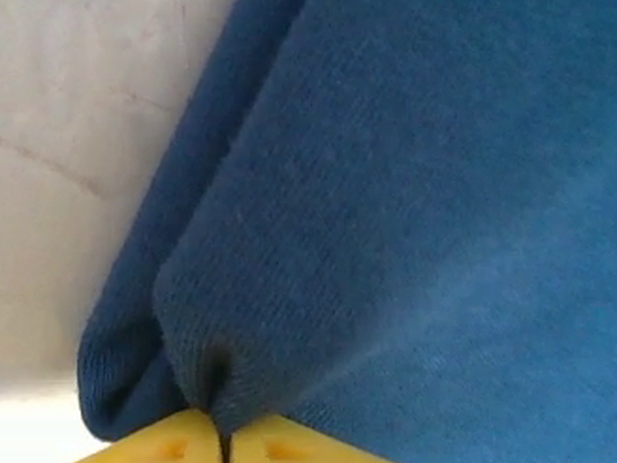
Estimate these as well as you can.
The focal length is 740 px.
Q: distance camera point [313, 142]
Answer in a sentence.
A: Point [313, 142] is at a depth of 8.4 centimeters.
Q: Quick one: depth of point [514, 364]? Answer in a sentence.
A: Point [514, 364] is at a depth of 12.0 centimeters.
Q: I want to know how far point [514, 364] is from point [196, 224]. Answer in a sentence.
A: Point [514, 364] and point [196, 224] sit about 6.0 centimeters from each other.
